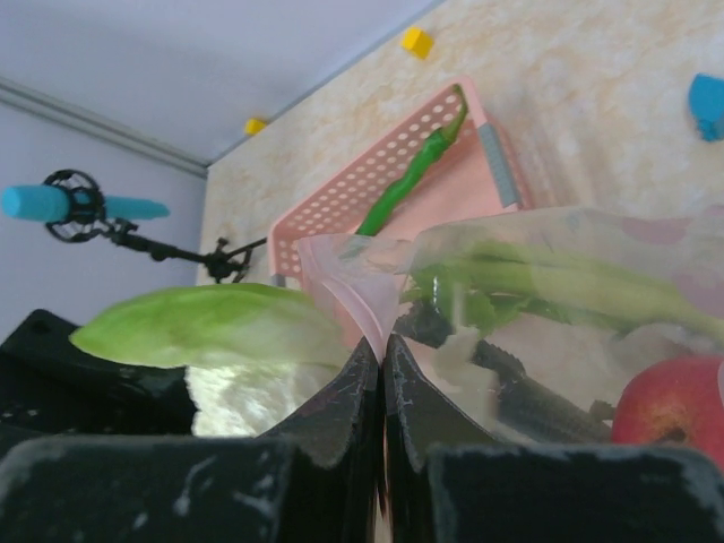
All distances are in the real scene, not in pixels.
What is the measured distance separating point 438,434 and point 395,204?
460mm

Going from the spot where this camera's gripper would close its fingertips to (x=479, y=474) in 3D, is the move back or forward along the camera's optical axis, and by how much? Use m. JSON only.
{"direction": "back", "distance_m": 0.117}

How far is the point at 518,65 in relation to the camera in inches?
19.00

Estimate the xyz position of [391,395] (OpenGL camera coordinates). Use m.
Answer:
(0.006, -0.025, -0.098)

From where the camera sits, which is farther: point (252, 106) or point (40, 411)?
point (252, 106)

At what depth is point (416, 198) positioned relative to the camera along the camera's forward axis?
0.54m

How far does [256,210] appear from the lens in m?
0.80

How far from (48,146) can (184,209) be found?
24.0 centimetres

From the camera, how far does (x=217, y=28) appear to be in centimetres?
68.6

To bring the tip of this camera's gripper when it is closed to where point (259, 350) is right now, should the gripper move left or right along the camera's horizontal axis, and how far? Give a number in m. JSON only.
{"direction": "left", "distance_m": 0.040}

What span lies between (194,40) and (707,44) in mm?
633

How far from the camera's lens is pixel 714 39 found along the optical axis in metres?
0.35

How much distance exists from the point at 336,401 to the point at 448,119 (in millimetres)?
413

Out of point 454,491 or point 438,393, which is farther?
point 438,393

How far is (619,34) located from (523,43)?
3.90 inches

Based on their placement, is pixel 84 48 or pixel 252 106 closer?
pixel 84 48

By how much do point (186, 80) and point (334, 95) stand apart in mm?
254

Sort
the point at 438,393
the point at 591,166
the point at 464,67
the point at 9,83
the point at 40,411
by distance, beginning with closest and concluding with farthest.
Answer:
1. the point at 438,393
2. the point at 40,411
3. the point at 591,166
4. the point at 464,67
5. the point at 9,83

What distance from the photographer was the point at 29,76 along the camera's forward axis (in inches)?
31.02

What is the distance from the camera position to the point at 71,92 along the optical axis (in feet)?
2.69

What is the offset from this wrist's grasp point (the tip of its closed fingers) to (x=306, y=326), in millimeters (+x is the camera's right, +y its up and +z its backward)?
(-26, 3, -22)

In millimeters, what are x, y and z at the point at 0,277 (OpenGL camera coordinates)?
(-526, -9, -745)

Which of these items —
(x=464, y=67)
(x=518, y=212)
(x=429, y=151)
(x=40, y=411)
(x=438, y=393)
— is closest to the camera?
(x=438, y=393)

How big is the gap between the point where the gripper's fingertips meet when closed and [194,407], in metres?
0.12

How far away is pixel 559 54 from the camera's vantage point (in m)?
0.45

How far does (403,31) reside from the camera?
24.76 inches

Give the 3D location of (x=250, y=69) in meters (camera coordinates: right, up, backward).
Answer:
(-0.168, 0.308, -0.759)
